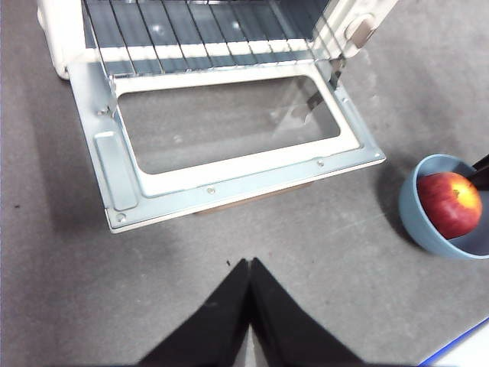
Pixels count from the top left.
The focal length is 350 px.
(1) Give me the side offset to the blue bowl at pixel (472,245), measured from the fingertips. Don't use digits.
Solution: Right by twenty-four centimetres.
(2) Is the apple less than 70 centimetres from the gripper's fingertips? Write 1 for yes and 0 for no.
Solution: 1
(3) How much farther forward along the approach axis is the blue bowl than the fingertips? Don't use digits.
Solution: Twenty-three centimetres.
